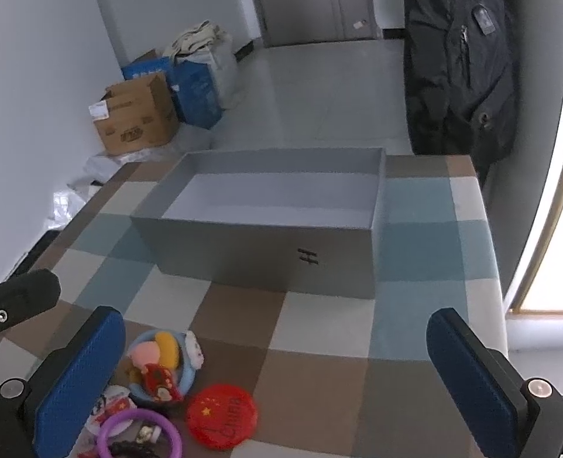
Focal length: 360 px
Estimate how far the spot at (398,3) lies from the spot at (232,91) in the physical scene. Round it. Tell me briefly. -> approx 134 cm
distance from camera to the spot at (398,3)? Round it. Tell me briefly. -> Somewhere near 196 cm.
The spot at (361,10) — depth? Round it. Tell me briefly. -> Depth: 207 cm.
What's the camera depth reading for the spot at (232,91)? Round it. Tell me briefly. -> Maybe 164 cm.
